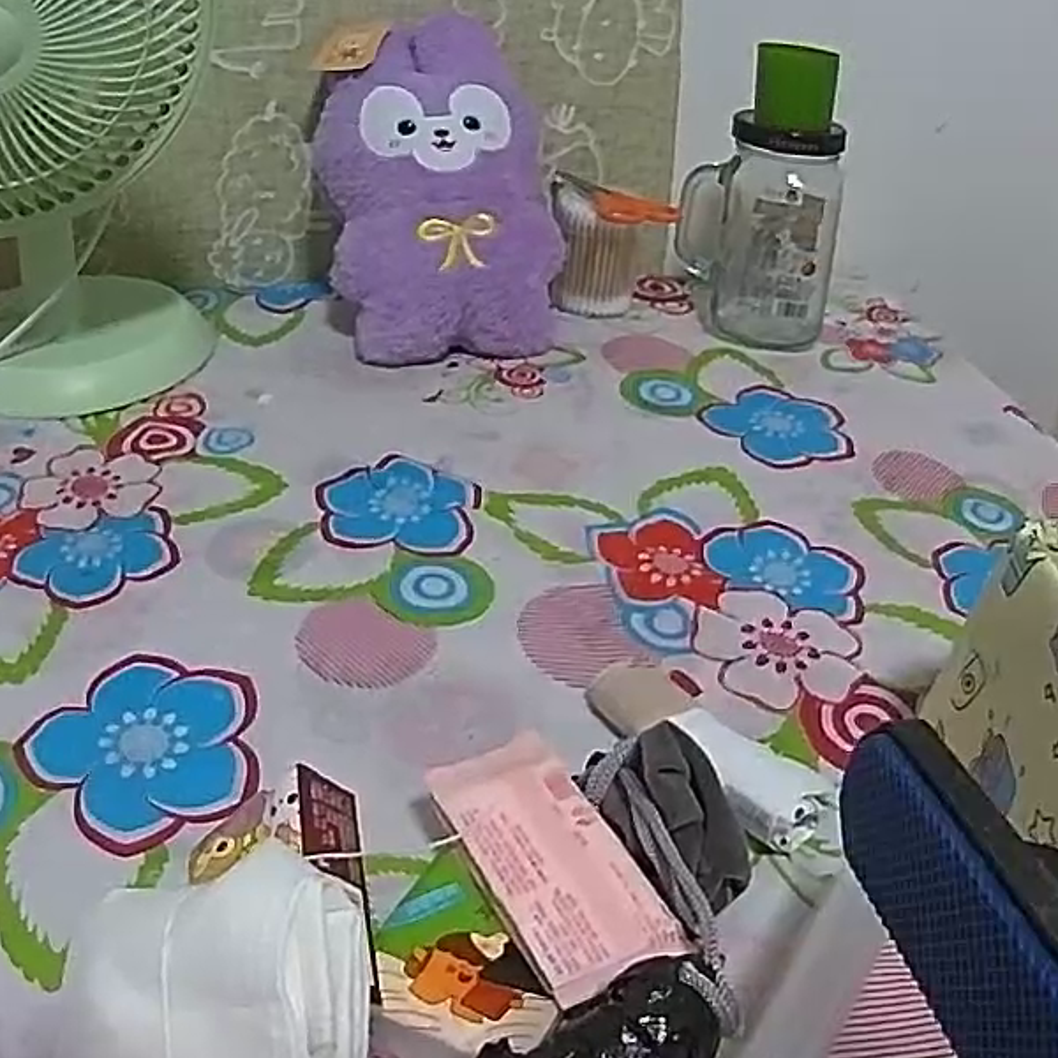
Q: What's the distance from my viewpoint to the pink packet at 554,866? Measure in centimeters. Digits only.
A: 27.1
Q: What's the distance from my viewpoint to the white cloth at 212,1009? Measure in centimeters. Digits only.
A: 20.0
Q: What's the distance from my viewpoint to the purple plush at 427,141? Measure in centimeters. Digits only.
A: 62.1
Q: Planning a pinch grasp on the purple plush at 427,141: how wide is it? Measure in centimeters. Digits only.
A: 12.5
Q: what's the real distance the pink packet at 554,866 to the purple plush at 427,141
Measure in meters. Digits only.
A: 0.446
